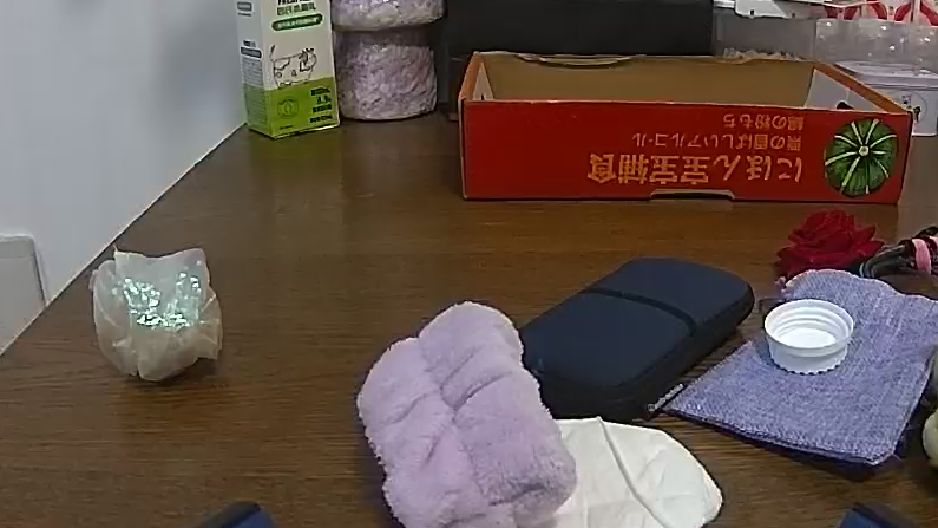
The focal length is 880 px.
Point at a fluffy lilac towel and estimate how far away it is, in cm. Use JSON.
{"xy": [473, 456], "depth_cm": 25.7}
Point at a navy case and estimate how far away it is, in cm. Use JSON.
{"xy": [610, 350], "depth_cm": 36.0}
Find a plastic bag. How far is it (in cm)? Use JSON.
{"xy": [158, 312], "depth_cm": 35.5}
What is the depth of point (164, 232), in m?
0.566
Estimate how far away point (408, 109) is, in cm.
85.0
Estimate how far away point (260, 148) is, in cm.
76.4
